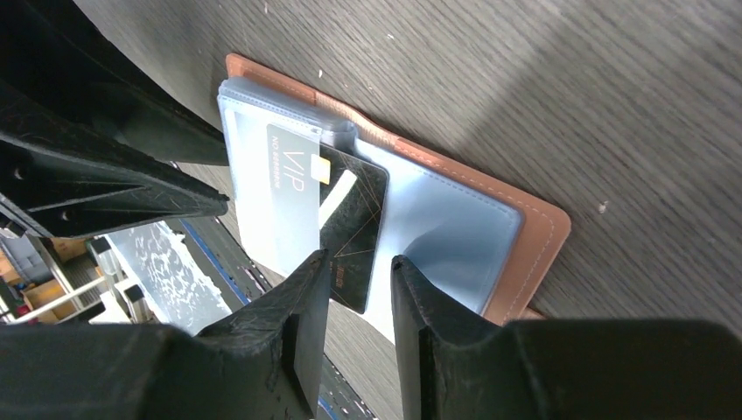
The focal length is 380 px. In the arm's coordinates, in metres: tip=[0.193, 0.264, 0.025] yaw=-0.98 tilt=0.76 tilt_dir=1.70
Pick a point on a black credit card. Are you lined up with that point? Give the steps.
Black credit card: pixel (350, 219)
Going straight down, the gripper lands at: (367, 254)
Offset right in the image: about -0.009 m
Offset up in the image: about 0.014 m
Image right, in the arm's axes = (cos(yaw), sin(yaw)) = (cos(-0.98), sin(-0.98)) = (0.557, -0.830)
Image up, in the arm's axes = (-sin(yaw), cos(yaw)) = (0.830, 0.557)
Move = offset right * image right + offset up * image up = -0.009 * (0.557, -0.830) + 0.014 * (0.830, 0.557) = (0.007, 0.015) m
Target = tip + move = (0.193, 0.264) + (0.007, 0.015) = (0.200, 0.279) m
Distance to move = sqrt(0.007^2 + 0.015^2) = 0.017 m
Lined up (within 0.02 m)? 0.017 < 0.02, so yes
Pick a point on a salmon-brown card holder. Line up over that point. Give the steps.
Salmon-brown card holder: pixel (534, 236)
Going straight down, the gripper lands at: (367, 254)
Offset right in the image: about 0.057 m
Offset up in the image: about 0.031 m
Image right, in the arm's axes = (cos(yaw), sin(yaw)) = (cos(-0.98), sin(-0.98)) = (0.557, -0.830)
Image up, in the arm's axes = (-sin(yaw), cos(yaw)) = (0.830, 0.557)
Move = offset right * image right + offset up * image up = 0.057 * (0.557, -0.830) + 0.031 * (0.830, 0.557) = (0.057, -0.030) m
Target = tip + move = (0.193, 0.264) + (0.057, -0.030) = (0.250, 0.234) m
Distance to move = sqrt(0.057^2 + (-0.030)^2) = 0.064 m
Lined up to begin with (within 0.02 m)? 0.064 >= 0.02, so no
